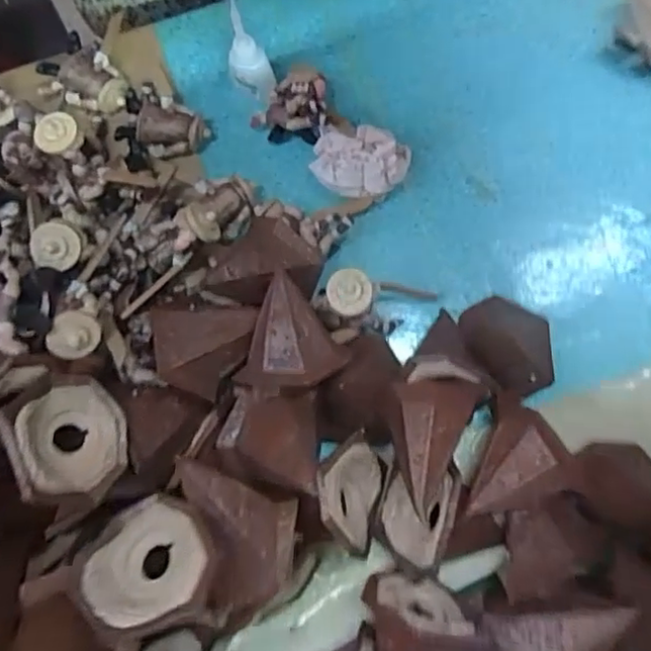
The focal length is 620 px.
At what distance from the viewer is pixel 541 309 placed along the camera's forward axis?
1.378 ft

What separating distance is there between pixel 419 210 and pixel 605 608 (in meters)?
0.25

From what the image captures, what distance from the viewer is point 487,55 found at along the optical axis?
0.45 meters

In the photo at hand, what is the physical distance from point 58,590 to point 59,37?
0.72 meters

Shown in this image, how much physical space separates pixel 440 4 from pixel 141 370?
0.35 m

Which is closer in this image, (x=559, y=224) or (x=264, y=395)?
(x=264, y=395)

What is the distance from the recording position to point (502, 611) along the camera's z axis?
377 mm

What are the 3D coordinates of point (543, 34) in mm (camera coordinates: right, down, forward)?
(170, -228, 450)

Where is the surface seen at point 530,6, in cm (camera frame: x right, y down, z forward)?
(16.2, -25.3, 45.3)

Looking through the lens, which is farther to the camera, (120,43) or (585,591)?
(120,43)

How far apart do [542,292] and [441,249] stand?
0.07 meters

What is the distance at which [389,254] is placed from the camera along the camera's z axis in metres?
0.43

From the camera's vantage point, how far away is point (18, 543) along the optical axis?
370 mm

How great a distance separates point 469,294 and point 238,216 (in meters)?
0.17

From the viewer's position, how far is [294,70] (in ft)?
1.41

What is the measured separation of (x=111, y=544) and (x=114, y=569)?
0.48 inches

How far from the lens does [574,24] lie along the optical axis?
451mm

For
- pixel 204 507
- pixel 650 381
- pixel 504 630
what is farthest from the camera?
pixel 650 381

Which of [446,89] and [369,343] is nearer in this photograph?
[369,343]

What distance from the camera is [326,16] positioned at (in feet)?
1.49

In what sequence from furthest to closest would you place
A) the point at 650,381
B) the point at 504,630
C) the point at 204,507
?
1. the point at 650,381
2. the point at 504,630
3. the point at 204,507

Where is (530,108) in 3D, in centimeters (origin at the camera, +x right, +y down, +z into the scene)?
(15.4, -16.4, 44.4)

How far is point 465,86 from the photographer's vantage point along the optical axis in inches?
17.61
